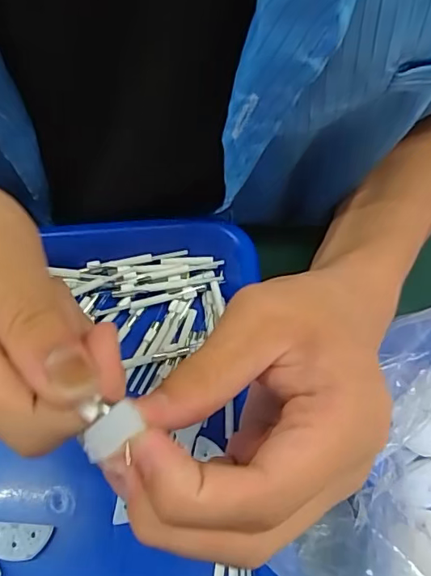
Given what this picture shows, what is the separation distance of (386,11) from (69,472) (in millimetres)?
251

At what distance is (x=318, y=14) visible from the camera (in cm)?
18.5

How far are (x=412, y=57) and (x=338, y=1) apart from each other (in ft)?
0.195

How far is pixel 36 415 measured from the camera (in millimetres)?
134

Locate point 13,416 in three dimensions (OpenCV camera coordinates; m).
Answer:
(-0.059, 0.038, 0.133)

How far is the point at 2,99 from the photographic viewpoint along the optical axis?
24.7cm

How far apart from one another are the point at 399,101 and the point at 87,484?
24.3cm

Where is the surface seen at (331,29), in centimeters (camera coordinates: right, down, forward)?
(3.5, -7.9, 18.9)

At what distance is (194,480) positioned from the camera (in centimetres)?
12.3

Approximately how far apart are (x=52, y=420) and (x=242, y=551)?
0.067 m

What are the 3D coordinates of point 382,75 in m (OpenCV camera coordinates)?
(0.064, -0.079, 0.230)

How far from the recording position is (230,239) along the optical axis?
318 mm

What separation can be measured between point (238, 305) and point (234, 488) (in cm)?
6.8

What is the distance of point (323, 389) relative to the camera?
6.19 inches

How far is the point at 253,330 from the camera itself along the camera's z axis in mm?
166

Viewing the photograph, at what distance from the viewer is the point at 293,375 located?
6.55 inches

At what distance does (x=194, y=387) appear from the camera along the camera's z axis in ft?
0.508

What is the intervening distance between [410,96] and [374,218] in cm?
5.2
